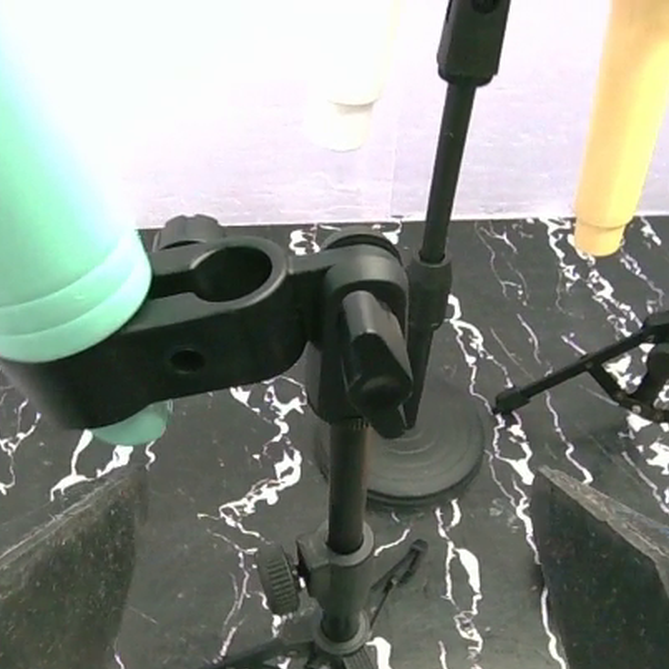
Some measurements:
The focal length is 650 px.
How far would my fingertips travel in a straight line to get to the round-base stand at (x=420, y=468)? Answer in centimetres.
around 25.3 centimetres
